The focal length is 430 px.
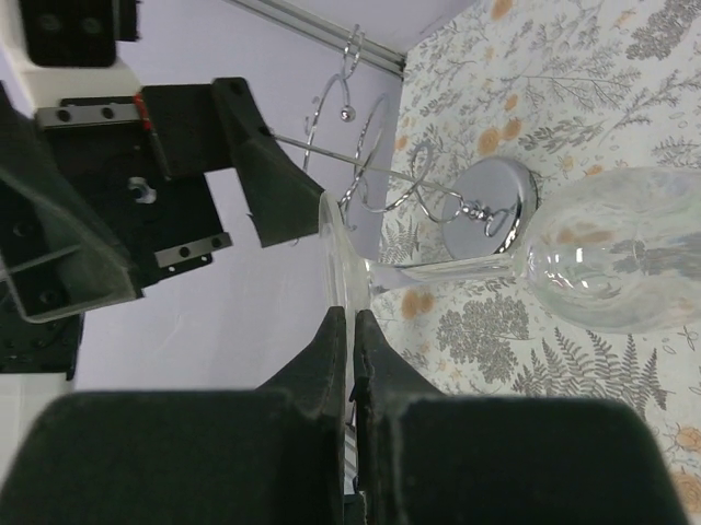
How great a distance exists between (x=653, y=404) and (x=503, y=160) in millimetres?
310

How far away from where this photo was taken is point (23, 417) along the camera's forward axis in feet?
0.890

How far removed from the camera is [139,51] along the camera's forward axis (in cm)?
66.3

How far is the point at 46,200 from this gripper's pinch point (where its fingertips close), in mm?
117

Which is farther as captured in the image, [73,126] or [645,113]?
[645,113]

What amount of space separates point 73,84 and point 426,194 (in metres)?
0.537

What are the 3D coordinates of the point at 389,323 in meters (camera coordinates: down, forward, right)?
(0.092, 0.708, 0.058)

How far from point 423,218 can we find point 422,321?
0.164 m

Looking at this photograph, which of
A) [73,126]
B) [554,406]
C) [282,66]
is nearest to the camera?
[554,406]

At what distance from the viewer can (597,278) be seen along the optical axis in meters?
0.155

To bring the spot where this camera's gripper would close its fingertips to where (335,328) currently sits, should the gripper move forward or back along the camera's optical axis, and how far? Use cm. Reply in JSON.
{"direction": "back", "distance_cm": 2.6}

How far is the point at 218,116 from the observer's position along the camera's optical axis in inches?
9.68

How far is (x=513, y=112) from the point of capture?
550 millimetres

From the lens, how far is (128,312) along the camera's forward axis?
2.172ft

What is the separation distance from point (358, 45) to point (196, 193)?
70.3 centimetres

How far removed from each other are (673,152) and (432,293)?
0.338 meters

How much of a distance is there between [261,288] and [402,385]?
693 mm

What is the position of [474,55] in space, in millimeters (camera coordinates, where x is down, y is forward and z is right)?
(-318, 637, 180)

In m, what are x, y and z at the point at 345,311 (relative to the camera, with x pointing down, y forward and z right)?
(0.015, 0.148, -0.003)

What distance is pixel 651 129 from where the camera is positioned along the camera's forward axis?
39.3 cm

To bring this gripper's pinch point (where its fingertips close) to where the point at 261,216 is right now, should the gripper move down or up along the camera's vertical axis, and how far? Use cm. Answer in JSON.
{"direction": "up", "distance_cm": 4.8}

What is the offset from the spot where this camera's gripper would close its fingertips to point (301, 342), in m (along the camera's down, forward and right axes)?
(0.120, 0.640, -0.096)

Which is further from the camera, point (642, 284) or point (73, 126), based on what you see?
point (73, 126)

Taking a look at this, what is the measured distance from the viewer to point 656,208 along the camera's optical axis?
153 mm

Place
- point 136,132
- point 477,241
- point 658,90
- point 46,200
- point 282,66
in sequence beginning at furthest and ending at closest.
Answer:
point 282,66
point 477,241
point 658,90
point 136,132
point 46,200

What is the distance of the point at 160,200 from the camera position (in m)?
0.230

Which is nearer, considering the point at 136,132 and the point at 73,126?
the point at 73,126
